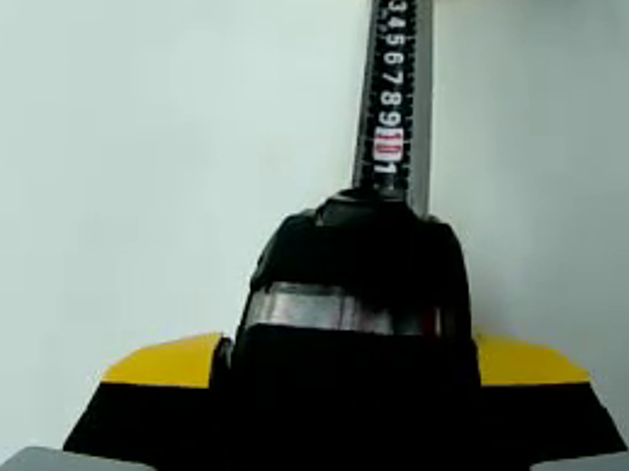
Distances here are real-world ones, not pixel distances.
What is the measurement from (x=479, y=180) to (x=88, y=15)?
0.222 metres

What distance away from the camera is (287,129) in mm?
203

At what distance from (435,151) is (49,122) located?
0.178m

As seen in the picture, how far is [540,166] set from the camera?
0.602 ft

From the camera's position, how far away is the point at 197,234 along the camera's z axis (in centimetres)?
19.1

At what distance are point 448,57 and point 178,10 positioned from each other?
0.451 feet

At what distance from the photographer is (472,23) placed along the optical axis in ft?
0.696

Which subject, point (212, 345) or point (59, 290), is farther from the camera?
point (59, 290)

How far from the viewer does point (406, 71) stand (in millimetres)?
200

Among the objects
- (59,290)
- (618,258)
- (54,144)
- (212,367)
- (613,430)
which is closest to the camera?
(613,430)

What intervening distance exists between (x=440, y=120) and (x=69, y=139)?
0.165 m

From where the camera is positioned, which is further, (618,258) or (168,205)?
(168,205)

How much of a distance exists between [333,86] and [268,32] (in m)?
0.046

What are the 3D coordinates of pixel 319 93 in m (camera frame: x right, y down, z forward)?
(0.002, -0.058, 0.207)

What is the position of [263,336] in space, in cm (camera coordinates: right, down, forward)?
(-0.8, 1.7, 8.4)

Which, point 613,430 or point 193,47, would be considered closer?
point 613,430

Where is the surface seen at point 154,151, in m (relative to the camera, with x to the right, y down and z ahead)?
(-0.067, -0.033, 0.207)

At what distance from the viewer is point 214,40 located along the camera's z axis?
0.227 metres

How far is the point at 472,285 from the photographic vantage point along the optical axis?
6.86 inches

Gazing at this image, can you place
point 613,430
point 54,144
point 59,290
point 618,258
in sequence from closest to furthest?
point 613,430 → point 618,258 → point 59,290 → point 54,144

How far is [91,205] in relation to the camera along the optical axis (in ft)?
0.660

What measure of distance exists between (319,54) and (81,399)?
17.3 cm

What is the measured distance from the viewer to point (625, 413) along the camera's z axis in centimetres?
14.9
